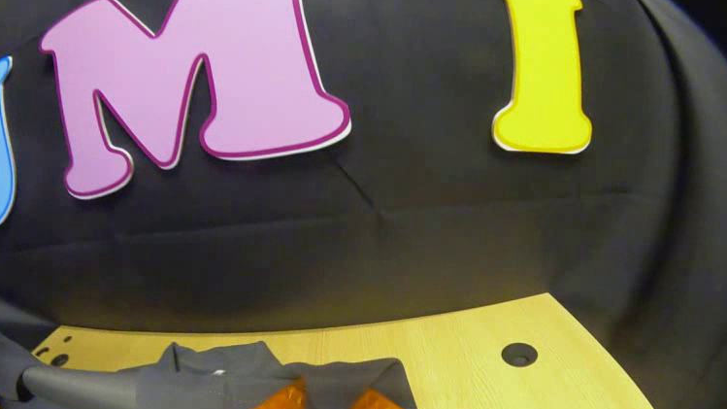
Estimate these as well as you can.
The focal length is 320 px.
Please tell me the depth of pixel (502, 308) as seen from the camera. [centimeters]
It's 46.2 centimeters away.
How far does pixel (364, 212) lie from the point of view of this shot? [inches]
It's roughly 13.9 inches from the lens.
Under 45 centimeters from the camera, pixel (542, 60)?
Yes.
